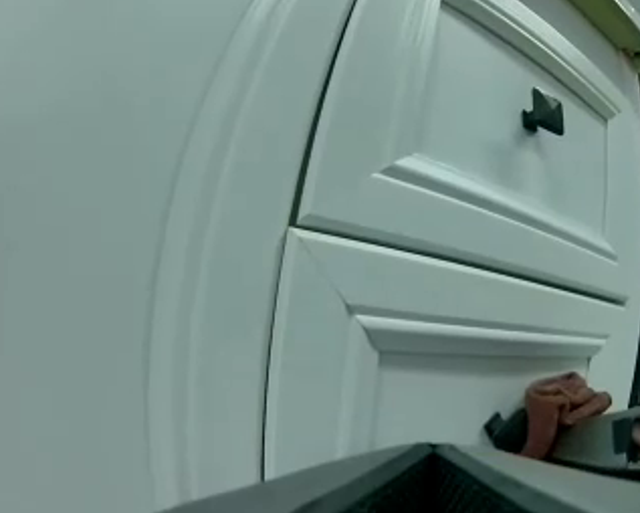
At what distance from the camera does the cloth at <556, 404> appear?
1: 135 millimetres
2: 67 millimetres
1
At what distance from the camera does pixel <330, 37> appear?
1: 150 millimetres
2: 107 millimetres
1
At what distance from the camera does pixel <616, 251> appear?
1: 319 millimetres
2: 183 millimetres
2
